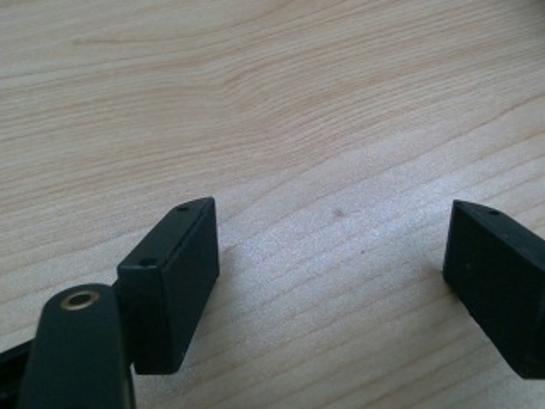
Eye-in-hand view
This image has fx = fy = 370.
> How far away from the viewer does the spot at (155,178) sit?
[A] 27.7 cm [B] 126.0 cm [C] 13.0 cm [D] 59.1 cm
C
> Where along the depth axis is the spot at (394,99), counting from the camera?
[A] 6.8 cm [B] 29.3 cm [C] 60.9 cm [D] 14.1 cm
D
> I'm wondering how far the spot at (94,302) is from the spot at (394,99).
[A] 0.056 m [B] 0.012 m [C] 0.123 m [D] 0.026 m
C
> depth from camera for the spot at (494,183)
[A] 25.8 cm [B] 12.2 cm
B
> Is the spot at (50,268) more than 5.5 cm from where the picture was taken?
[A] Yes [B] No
A
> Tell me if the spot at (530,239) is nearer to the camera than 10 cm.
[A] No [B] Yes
B
